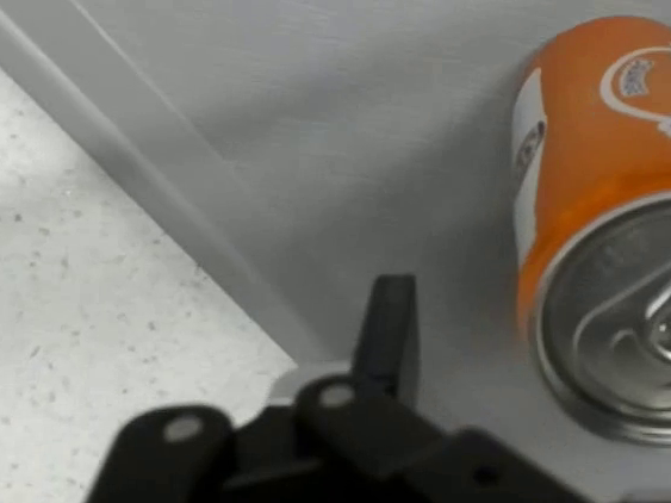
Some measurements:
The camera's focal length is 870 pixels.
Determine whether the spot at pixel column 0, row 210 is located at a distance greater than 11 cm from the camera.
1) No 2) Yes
2)
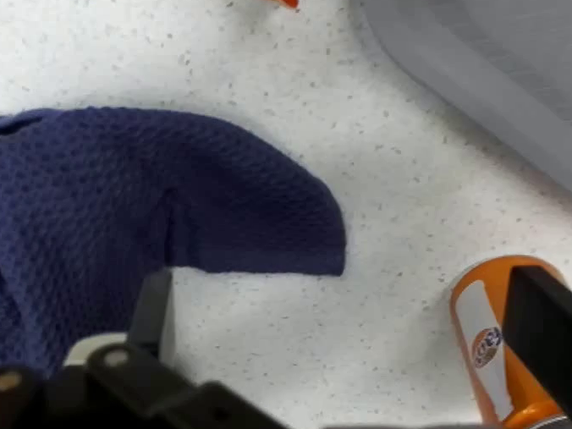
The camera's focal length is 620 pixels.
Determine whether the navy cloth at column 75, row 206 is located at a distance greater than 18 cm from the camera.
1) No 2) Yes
2)
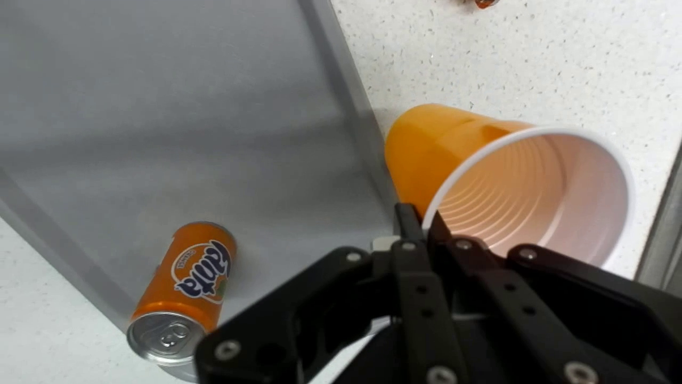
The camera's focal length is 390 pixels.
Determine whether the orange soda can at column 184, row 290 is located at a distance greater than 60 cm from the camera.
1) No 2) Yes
1)
